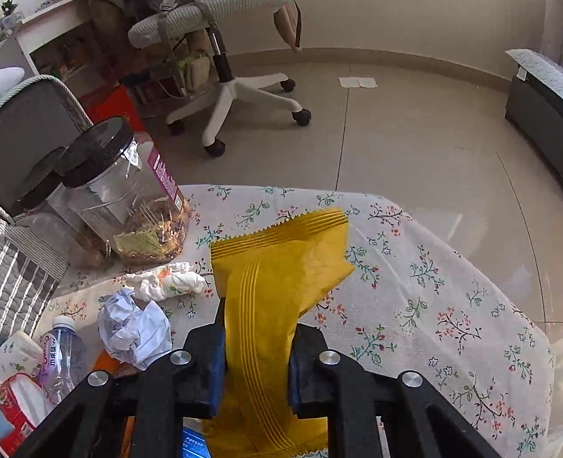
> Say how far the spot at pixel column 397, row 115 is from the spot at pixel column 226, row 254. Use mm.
about 997 mm
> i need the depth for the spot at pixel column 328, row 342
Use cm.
about 22 cm
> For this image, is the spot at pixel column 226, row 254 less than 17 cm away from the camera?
yes
